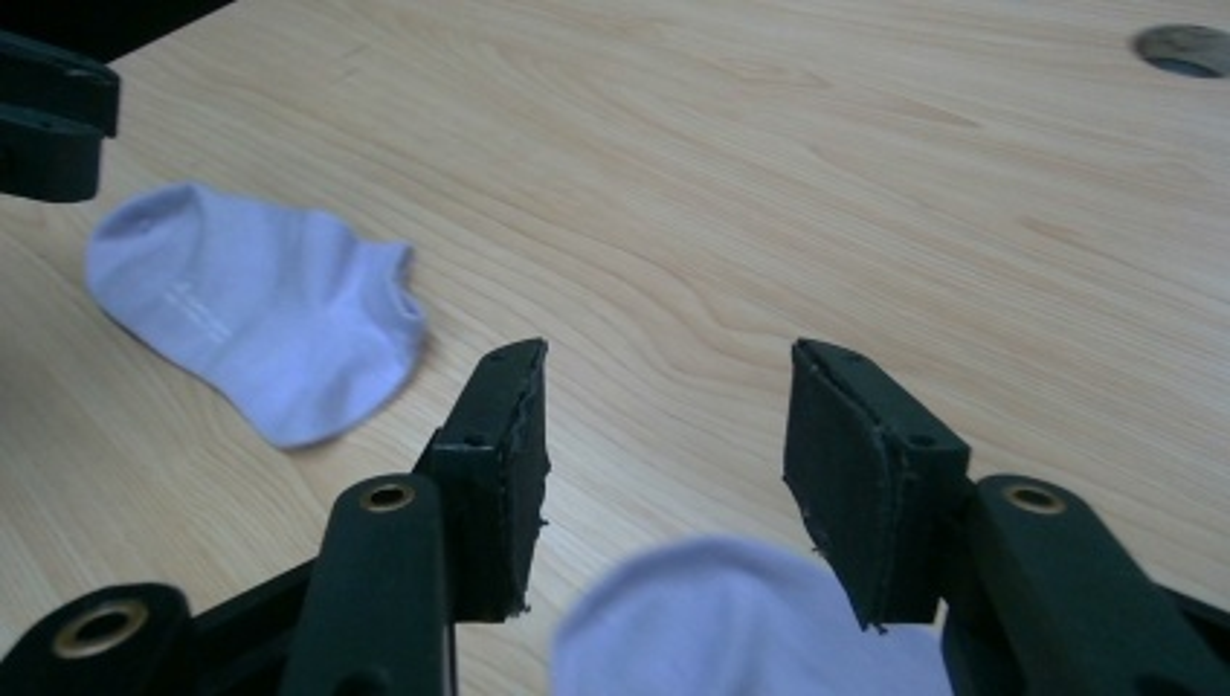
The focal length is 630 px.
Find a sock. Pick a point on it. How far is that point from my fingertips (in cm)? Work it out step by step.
Where the fingertips would meet: pixel (663, 384), depth ~ 11.2 cm
Sock: pixel (242, 279), depth ~ 25.9 cm
Ahead = object depth - fingertip depth = 25.9 - 11.2 = 14.7 cm
Right of the fingertips ~ -16.2 cm
Down from the fingertips ~ -3.4 cm
Straight-line distance = sqrt(ahead**2 + right**2 + down**2) = sqrt(14.7**2 + (-16.2)**2 + (-3.4)**2) = 22.1 cm
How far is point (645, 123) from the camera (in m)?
0.31
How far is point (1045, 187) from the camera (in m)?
0.25
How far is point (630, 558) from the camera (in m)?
0.18
